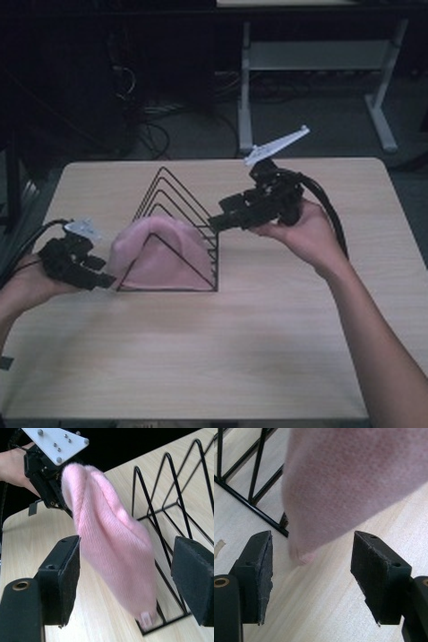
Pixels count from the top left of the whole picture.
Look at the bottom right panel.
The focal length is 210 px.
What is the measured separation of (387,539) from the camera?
0.579ft

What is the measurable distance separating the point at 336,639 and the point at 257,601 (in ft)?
0.34

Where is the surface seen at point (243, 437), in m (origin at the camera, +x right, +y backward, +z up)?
(-0.069, -0.175, 0.087)

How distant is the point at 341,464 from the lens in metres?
0.06

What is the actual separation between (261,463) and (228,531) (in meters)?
0.07

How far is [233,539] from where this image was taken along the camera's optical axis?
156 mm

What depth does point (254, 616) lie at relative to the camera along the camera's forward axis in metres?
0.07

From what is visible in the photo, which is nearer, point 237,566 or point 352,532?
point 237,566

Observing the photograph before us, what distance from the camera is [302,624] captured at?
0.502 feet

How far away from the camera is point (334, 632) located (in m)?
0.16

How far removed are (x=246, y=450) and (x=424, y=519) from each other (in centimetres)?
16.4

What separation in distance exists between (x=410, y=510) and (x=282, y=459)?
117 millimetres

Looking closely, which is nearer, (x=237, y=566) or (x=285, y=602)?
(x=237, y=566)

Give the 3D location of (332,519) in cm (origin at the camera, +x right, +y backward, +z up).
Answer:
(0.4, -8.1, 0.6)

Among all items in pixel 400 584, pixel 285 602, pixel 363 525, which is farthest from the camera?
pixel 363 525

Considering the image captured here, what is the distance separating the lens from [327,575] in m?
0.16

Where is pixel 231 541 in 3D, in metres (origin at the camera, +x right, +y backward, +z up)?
(-0.071, -0.156, -0.005)

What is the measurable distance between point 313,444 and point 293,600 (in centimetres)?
12.2

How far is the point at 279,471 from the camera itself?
0.17m

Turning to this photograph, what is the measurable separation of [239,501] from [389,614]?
139 millimetres

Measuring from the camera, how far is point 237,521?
159mm

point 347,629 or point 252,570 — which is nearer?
point 252,570

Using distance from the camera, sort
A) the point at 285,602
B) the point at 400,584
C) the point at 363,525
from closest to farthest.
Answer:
1. the point at 400,584
2. the point at 285,602
3. the point at 363,525
